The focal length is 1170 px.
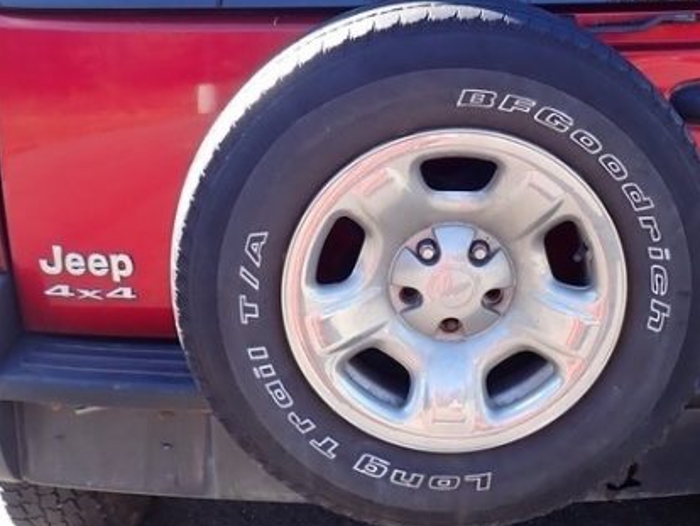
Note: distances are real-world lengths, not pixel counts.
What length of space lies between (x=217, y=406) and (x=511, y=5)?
0.89 m

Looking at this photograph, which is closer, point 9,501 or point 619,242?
point 619,242

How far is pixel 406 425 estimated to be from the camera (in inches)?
83.9

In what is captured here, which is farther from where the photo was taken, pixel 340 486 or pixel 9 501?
pixel 9 501

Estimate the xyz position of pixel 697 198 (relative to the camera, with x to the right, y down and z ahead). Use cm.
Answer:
(60, -11, 201)

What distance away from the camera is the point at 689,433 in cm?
235

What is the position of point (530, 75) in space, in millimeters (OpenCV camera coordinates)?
(303, -315, 1947)

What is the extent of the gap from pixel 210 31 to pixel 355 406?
761 millimetres

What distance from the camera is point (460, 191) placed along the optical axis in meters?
2.07

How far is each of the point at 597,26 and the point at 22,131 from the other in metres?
1.15

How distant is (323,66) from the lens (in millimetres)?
1971

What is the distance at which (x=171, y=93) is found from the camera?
7.45ft

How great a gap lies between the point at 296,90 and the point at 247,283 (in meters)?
0.34

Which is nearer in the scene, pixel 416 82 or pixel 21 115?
pixel 416 82

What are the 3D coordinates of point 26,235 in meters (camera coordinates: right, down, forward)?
(-0.66, -0.06, 2.42)

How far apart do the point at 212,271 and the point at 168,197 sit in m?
0.35

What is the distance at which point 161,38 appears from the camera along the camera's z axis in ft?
7.37

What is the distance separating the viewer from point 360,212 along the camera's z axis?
2.04 meters

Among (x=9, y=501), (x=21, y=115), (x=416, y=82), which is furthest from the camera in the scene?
(x=9, y=501)

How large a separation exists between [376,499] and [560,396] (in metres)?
0.38

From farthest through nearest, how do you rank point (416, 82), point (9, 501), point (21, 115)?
point (9, 501)
point (21, 115)
point (416, 82)

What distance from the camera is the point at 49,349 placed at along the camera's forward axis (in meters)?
2.47

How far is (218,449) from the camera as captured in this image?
238cm
